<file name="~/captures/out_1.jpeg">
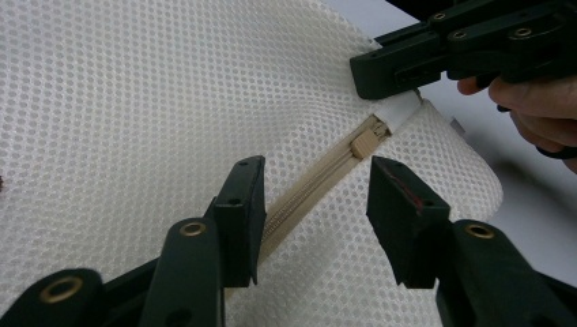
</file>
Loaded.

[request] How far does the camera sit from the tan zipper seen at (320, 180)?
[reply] Somewhere near 153 mm.
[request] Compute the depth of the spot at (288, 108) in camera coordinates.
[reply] The camera is 174 mm from the spot at (288, 108).
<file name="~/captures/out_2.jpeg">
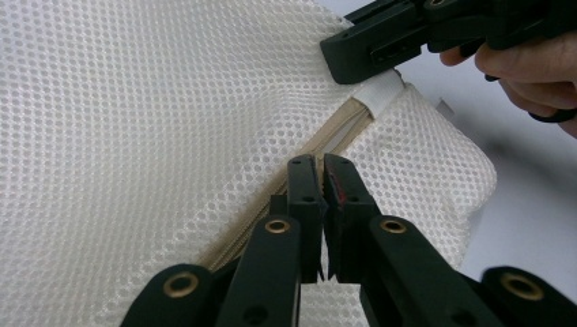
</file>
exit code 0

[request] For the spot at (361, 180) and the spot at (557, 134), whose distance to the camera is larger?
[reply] The spot at (557, 134) is farther.
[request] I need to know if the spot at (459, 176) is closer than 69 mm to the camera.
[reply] no
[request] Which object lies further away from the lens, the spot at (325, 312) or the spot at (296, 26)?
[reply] The spot at (296, 26) is further away.
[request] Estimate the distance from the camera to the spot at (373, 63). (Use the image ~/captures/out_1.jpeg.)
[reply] Looks like 156 mm.
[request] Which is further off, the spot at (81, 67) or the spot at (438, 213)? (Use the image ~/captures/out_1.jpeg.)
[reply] The farther one is the spot at (81, 67).
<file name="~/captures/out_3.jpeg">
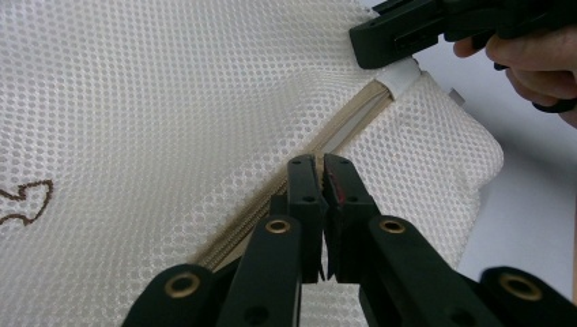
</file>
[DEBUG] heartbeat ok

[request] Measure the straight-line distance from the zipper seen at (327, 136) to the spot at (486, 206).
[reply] Around 132 mm.
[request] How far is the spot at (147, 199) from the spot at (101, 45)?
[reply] Best guess: 104 mm.
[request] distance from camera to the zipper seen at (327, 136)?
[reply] Maybe 123 mm.
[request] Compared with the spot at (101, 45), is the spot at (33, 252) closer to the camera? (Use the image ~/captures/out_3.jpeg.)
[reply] yes
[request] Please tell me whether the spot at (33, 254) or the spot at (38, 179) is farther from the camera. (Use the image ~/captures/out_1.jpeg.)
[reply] the spot at (38, 179)
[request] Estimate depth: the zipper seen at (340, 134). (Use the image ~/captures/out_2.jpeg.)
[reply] Around 118 mm.
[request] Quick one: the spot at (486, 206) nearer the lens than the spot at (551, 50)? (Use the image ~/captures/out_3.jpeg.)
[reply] no
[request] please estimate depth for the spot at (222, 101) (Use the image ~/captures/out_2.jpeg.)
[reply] Around 140 mm.
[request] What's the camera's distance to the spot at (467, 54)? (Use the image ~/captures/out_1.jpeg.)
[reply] Approximately 140 mm.
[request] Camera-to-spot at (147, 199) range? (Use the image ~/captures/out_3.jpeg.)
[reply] Roughly 120 mm from the viewpoint.
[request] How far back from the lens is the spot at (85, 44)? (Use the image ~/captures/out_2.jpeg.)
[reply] I'd say 135 mm.
